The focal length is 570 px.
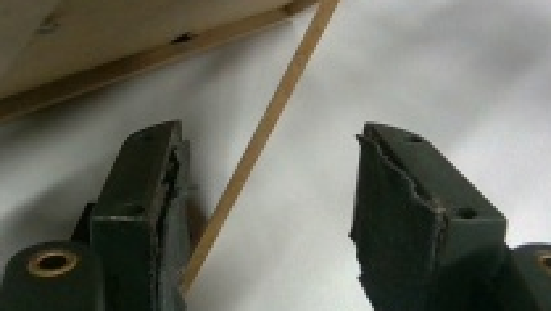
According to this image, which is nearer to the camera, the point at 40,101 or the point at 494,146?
the point at 40,101

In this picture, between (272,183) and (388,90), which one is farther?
(388,90)

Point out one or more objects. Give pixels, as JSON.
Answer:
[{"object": "tan rubber band", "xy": [280, 101]}]

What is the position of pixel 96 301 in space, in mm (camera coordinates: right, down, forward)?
(-20, 16, 61)

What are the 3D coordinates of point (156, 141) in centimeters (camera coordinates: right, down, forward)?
(-2.0, -0.2, 9.4)

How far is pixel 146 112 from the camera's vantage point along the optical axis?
0.149m

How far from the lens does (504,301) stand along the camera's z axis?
2.83 inches

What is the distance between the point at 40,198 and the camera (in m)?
0.126

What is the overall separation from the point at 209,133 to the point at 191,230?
1.17 inches

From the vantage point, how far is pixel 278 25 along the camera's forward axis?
0.182 meters

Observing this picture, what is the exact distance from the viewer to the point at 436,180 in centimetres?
8.3

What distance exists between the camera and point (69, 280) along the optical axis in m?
0.064

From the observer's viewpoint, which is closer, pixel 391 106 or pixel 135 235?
pixel 135 235

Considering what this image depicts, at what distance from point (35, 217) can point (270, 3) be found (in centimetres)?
8.6

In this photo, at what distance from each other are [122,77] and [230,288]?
5.9cm

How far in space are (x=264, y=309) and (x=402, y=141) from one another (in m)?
0.059

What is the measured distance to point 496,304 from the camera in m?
0.074

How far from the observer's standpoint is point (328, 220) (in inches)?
6.13
